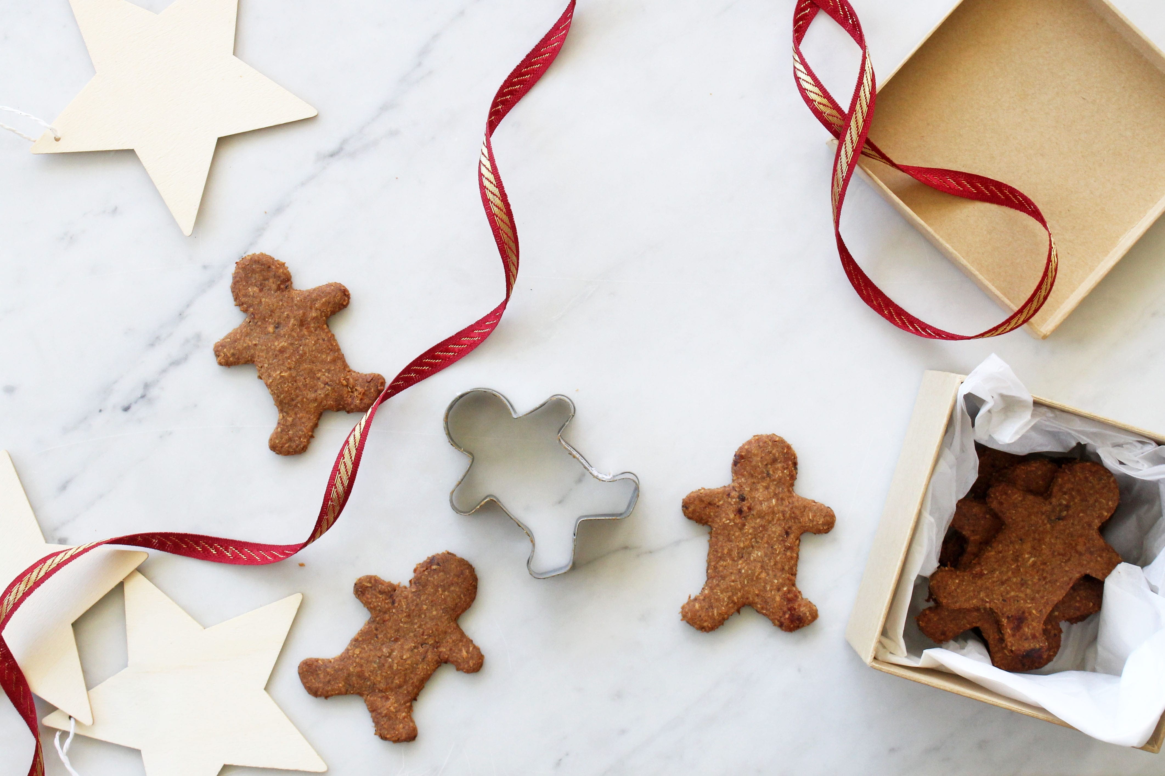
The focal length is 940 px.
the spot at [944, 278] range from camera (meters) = 0.342
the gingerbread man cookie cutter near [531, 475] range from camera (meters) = 0.339
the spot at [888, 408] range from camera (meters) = 0.342
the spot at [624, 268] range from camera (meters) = 0.345
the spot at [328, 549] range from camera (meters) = 0.345
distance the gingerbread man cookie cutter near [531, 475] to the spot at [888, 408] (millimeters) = 132
